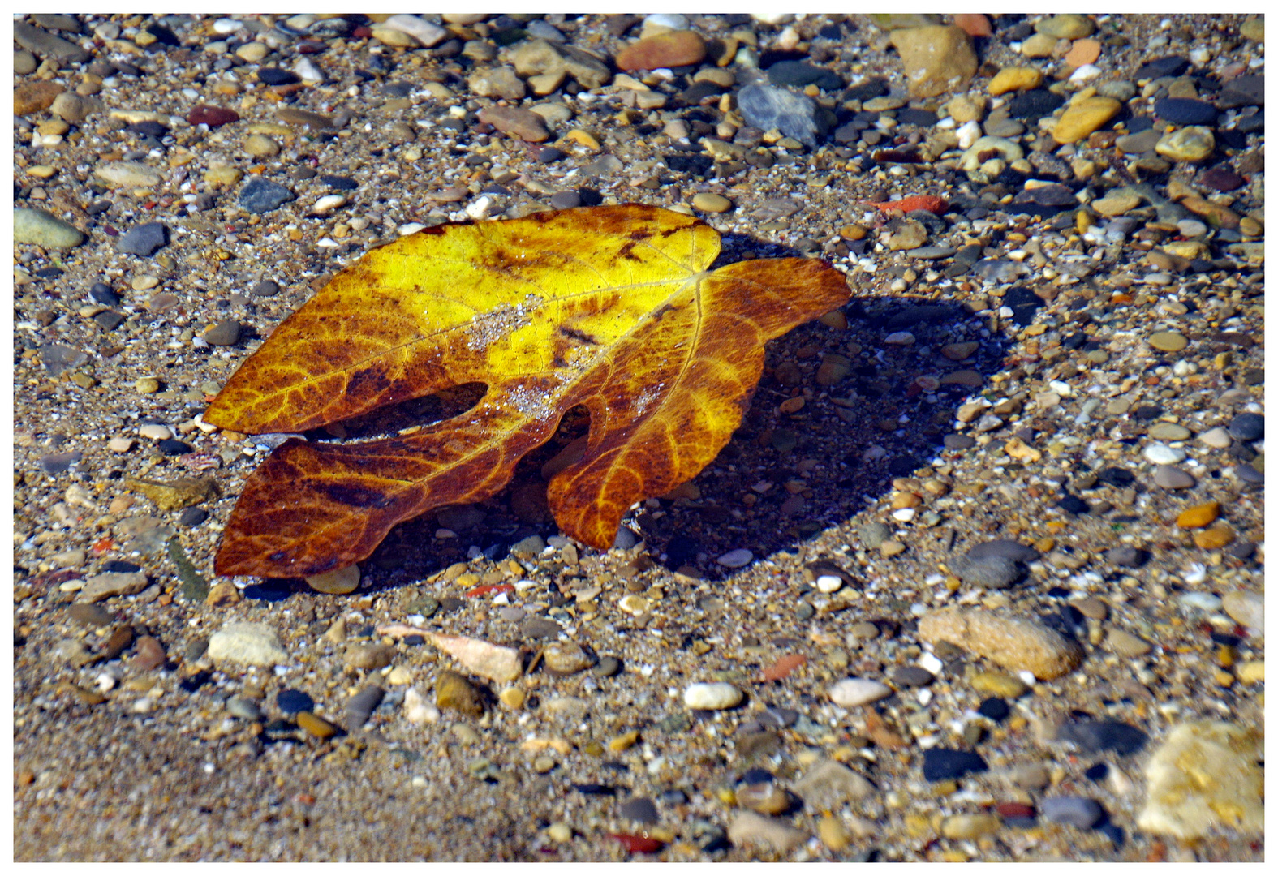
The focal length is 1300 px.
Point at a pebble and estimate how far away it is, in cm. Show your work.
Pixel: (1004, 640)
Opposite edges: (920, 620), (1082, 662)
Apparent size = √((1082 - 920)² + (662 - 620)²) = 167 px
True size ≈ 3.6 cm
Depth = focal length · true size / apparent size = 1300 · 3.6 / 167 = 28.0 cm
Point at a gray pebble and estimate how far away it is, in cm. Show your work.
Pixel: (781, 113)
Opposite edges: (737, 93), (824, 130)
Apparent size = √((824 - 737)² + (130 - 93)²) = 95 px
True size ≈ 3.0 cm
Depth = focal length · true size / apparent size = 1300 · 3.0 / 95 = 41.1 cm
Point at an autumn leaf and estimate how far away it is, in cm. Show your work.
Pixel: (531, 362)
Opposite edges: (244, 486), (832, 271)
Apparent size = √((832 - 244)² + (486 - 271)²) = 626 px
True size ≈ 14.6 cm
Depth = focal length · true size / apparent size = 1300 · 14.6 / 626 = 30.3 cm
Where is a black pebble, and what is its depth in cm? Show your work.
Pixel: (1104, 737)
Opposite edges: (1057, 733), (1148, 740)
Apparent size = √((1148 - 1057)² + (740 - 733)²) = 91 px
True size ≈ 1.9 cm
Depth = focal length · true size / apparent size = 1300 · 1.9 / 91 = 27.1 cm
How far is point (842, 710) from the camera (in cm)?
27.5
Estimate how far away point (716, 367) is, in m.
0.292
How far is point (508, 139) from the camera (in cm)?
41.8
